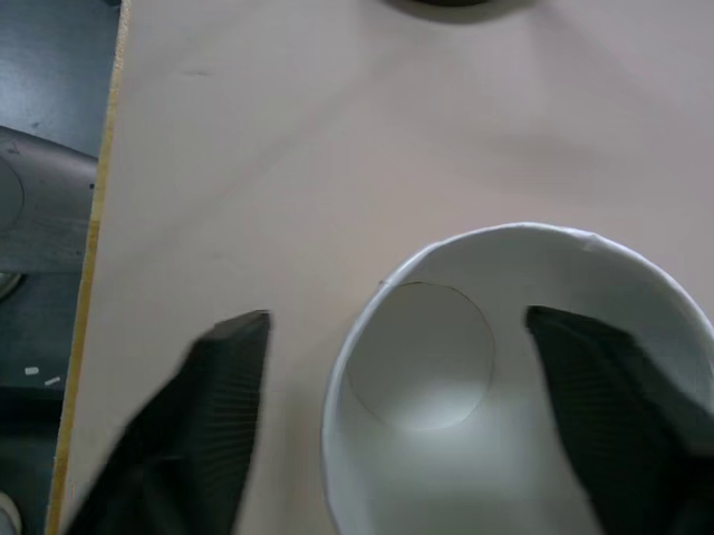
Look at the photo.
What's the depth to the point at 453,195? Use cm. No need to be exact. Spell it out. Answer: sixteen centimetres
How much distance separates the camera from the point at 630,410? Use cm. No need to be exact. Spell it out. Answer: seven centimetres
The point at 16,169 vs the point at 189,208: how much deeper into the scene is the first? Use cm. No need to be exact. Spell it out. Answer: ten centimetres
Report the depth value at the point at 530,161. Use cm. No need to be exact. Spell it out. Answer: seventeen centimetres
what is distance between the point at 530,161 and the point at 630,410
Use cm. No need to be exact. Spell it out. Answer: twelve centimetres
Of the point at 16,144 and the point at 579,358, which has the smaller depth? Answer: the point at 579,358
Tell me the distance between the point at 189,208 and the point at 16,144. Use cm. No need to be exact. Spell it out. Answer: eighteen centimetres
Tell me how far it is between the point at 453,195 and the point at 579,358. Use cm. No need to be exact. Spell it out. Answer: nine centimetres
